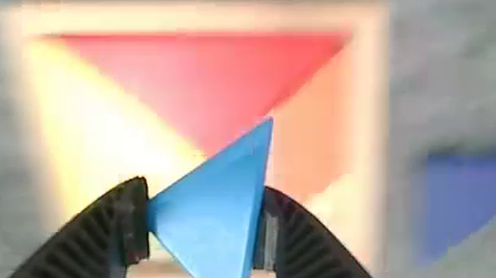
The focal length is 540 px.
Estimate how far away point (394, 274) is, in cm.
22.6
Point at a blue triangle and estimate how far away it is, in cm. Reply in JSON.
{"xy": [469, 187], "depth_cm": 19.9}
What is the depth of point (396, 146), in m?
0.202
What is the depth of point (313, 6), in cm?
17.3
